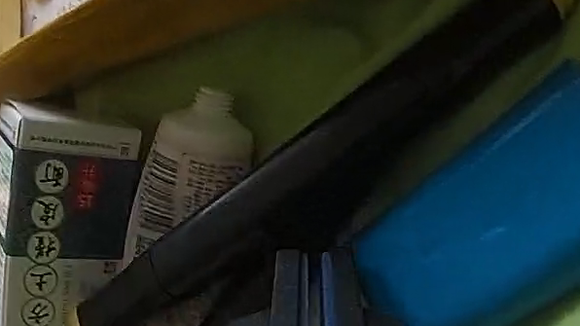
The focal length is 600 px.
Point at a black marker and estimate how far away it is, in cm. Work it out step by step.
Position in the image: (326, 140)
Opposite edges: (295, 137), (350, 209)
Size in the image = √((350 - 295)² + (209 - 137)²) = 91 px
Real size ≈ 1.9 cm
Depth = focal length × real size / size in the image = 600 × 1.9 / 91 = 12.5 cm
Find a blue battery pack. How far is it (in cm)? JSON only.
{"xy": [511, 208], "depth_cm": 10.2}
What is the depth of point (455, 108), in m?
0.12
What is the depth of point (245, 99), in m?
0.15
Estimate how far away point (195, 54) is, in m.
0.16
